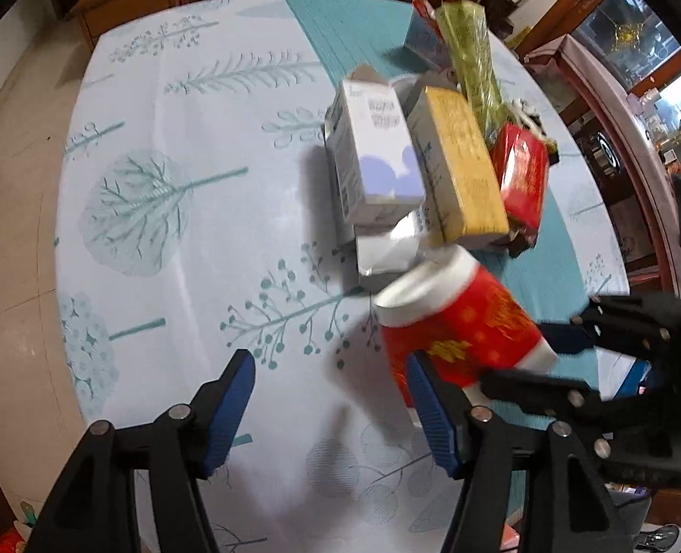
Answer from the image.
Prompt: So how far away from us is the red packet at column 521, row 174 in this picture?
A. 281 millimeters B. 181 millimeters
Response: B

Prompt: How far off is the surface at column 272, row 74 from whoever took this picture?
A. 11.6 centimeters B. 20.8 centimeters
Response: B

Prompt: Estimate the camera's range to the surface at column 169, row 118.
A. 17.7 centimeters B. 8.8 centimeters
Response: A

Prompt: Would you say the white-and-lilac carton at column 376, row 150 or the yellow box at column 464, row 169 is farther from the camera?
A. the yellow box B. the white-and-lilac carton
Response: A

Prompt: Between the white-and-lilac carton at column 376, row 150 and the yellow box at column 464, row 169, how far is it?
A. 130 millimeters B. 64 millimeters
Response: B

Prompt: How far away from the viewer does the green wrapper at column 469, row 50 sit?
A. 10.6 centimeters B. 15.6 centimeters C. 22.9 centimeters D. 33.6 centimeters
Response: B

